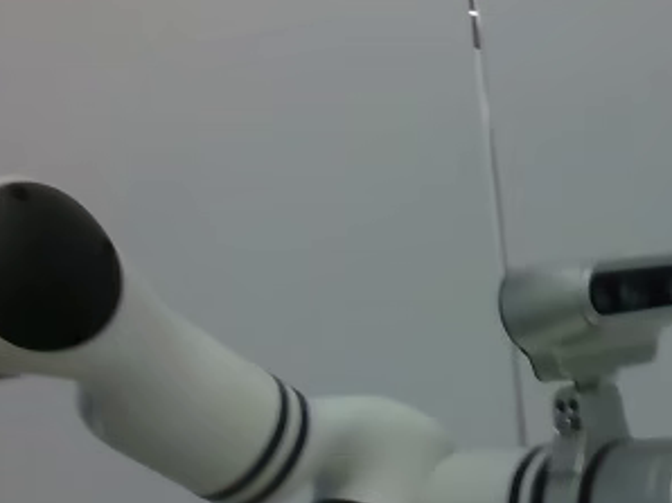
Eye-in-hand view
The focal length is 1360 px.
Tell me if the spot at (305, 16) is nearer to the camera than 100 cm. yes
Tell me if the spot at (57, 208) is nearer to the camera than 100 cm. yes
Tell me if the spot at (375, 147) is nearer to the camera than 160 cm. yes
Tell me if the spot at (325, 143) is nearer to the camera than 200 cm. yes
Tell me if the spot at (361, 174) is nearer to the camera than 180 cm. yes
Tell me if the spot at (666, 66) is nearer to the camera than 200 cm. yes
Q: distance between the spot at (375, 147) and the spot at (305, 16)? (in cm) 8.8 cm
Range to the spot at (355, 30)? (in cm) 84.6 cm
